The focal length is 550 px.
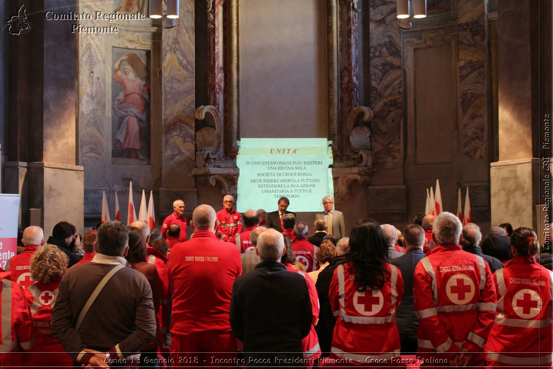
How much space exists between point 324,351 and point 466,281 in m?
1.31

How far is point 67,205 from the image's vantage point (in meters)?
8.71

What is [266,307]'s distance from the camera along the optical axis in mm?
3391

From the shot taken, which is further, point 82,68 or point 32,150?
point 82,68

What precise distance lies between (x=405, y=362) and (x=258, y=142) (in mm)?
8325

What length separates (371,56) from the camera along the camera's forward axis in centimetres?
1166

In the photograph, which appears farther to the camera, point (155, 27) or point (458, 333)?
point (155, 27)

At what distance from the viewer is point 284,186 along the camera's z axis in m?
11.4

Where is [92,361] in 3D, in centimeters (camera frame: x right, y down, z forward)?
(-106, 102, 316)

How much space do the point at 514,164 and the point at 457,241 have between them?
5.28 m

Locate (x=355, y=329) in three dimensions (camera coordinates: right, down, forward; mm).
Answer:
(498, 920, 3473)

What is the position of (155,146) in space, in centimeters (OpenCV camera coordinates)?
(-260, -83, 1179)

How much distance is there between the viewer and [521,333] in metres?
3.78

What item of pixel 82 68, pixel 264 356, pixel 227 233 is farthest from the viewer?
pixel 82 68

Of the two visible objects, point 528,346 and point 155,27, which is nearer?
point 528,346

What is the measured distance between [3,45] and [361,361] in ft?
25.3

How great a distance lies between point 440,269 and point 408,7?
601 cm

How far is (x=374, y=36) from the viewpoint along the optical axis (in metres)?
11.6

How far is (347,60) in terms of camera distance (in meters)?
11.7

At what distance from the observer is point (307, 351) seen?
12.4ft

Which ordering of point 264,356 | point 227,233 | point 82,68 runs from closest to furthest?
point 264,356, point 227,233, point 82,68

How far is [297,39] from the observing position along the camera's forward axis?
11922 mm

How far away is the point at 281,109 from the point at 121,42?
3638 mm
